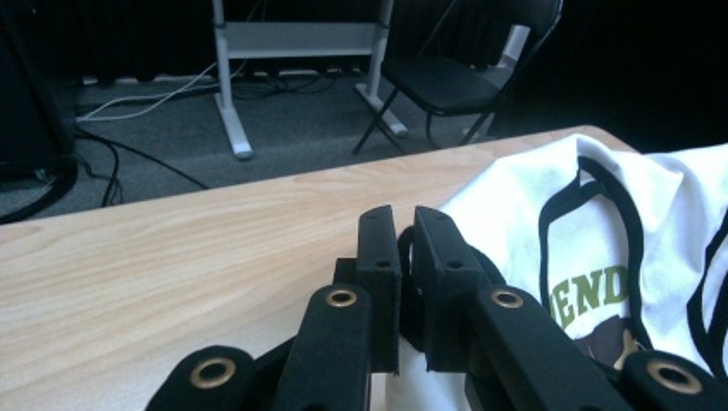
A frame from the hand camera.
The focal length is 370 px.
| the spot at pixel (470, 334) distance from lens (millimeters) | 75 |
| farther from viewpoint the spot at pixel (283, 200) vs the spot at pixel (267, 296) | spot at pixel (283, 200) |
| camera distance the spot at pixel (241, 74) minus the spot at pixel (253, 43) (millimeters) | 336 |
| distance camera to the spot at pixel (303, 339) (millimeters) | 62 |
| the spot at pixel (147, 227) depth value (millimeters) | 292 |
| the spot at pixel (303, 339) to the spot at pixel (283, 200) straight line (millimeters) | 285 |
| distance the spot at pixel (147, 227) to the spot at pixel (253, 43) (millimeters) | 1493 |
